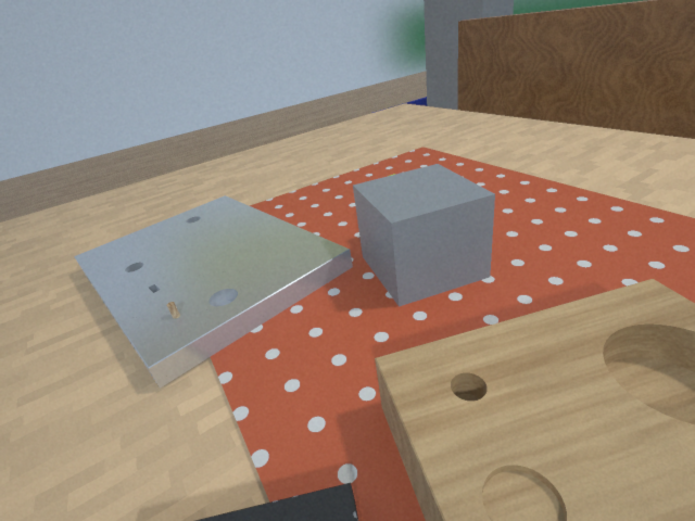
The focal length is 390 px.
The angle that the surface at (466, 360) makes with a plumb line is 90 deg.
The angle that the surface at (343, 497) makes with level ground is 0 deg.
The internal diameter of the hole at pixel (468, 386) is 13 mm.
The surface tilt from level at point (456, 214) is 90 deg.
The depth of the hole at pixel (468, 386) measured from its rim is 12 mm.
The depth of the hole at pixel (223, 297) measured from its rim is 9 mm.
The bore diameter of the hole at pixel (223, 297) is 18 mm.
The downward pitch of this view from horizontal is 32 deg.
